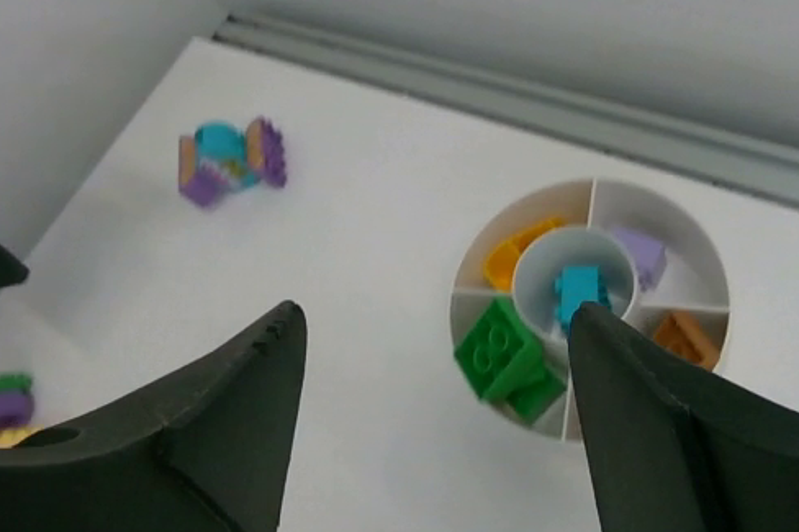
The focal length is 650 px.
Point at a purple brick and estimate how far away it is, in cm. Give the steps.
Pixel: (645, 251)
Edge pixels: (632, 229), (659, 279)
Size in the image = sqrt((659 - 632)**2 + (279 - 229)**2) = 57 px
Real size ~ 3.3 cm
Depth = focal length * real size / size in the image = 650 * 3.3 / 57 = 37.6 cm
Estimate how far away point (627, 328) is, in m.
0.125
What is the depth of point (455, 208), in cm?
50.3
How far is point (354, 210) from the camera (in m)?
0.536
